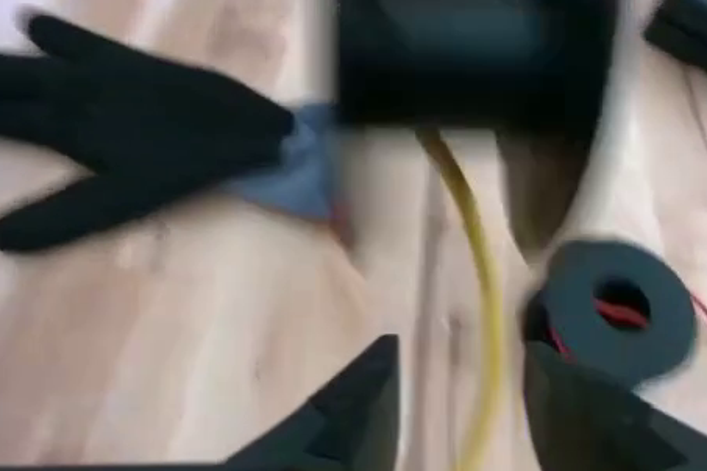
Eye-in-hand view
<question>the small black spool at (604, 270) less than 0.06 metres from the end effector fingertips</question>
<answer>no</answer>
